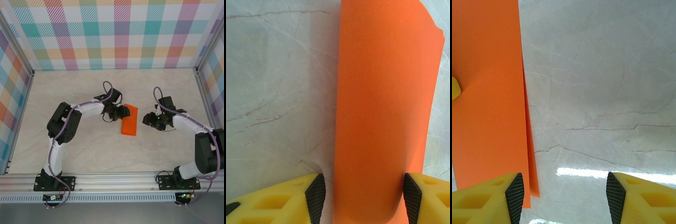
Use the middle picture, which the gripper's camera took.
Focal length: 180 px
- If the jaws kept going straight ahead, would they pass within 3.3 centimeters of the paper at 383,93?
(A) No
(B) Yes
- (A) No
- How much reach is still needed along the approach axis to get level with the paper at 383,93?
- 0.4 inches
